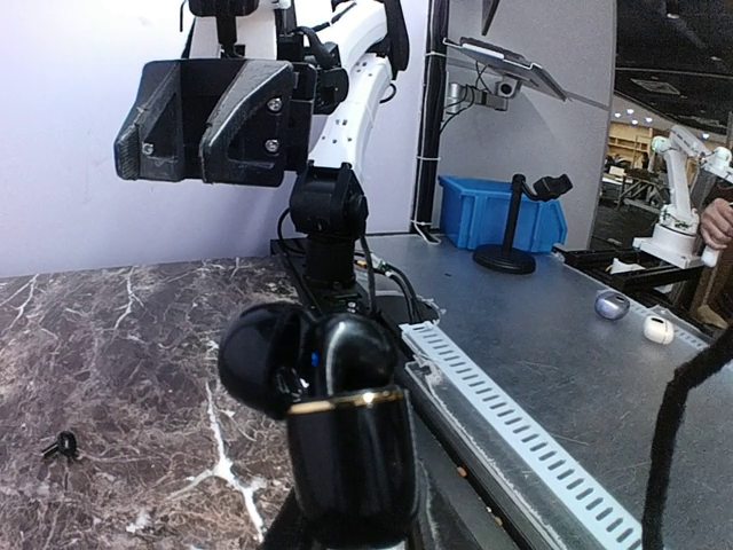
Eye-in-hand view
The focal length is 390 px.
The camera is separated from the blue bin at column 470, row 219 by 67.4 centimetres.
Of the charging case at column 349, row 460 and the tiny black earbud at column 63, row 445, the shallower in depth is the charging case.
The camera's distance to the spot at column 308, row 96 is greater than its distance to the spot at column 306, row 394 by 13.0 centimetres.
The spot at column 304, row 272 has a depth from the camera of 53.8 centimetres.
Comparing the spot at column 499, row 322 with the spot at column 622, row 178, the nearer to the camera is the spot at column 499, row 322.
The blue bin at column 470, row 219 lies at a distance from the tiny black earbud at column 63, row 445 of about 65.9 centimetres.
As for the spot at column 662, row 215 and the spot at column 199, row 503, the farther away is the spot at column 662, row 215.
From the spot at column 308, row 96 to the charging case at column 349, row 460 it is 18.9 centimetres.
